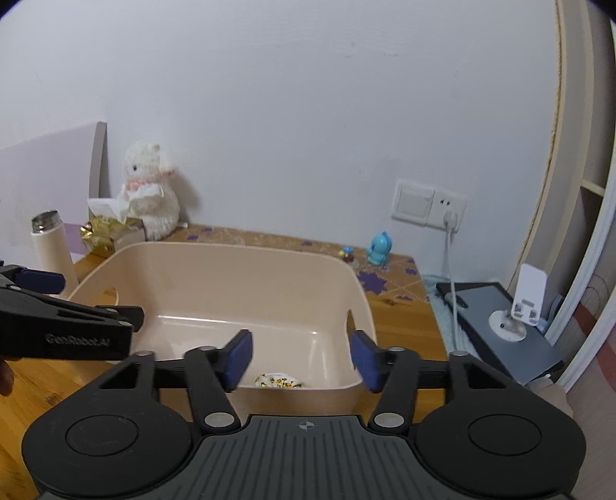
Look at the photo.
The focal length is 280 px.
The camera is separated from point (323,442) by 0.052 m.
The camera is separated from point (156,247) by 0.345 m.
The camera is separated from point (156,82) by 0.535 m.
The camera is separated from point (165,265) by 0.357 m.
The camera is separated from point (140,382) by 0.068 m.
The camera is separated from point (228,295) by 0.381 m.
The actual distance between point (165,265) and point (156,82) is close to 0.529 m.
